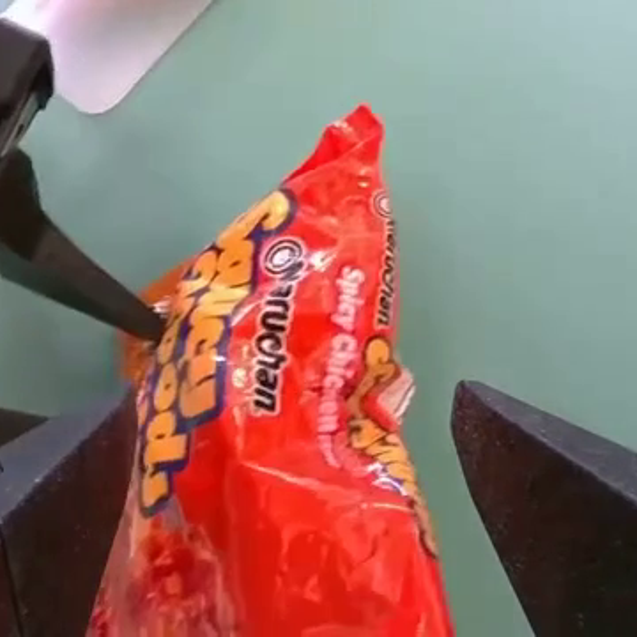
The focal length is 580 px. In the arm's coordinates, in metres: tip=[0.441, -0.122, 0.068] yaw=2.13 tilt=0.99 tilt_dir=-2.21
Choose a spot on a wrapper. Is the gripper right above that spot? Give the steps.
Wrapper: pixel (276, 441)
Where the gripper would land: (348, 445)
Offset right in the picture ~ -0.014 m
Offset up in the picture ~ 0.002 m
Picture right, in the arm's axes = (cos(yaw), sin(yaw)) = (cos(2.13), sin(2.13)) = (-0.531, 0.848)
Picture up, in the arm's axes = (-sin(yaw), cos(yaw)) = (-0.848, -0.531)
Move = offset right * picture right + offset up * picture up = -0.014 * (-0.531, 0.848) + 0.002 * (-0.848, -0.531) = (0.006, -0.013) m
New position = tip + move = (0.441, -0.122) + (0.006, -0.013) = (0.447, -0.135) m
Distance to move = sqrt(0.006**2 + (-0.013)**2) = 0.014 m
Lined up (within 0.02 m)? 0.014 < 0.02, so yes
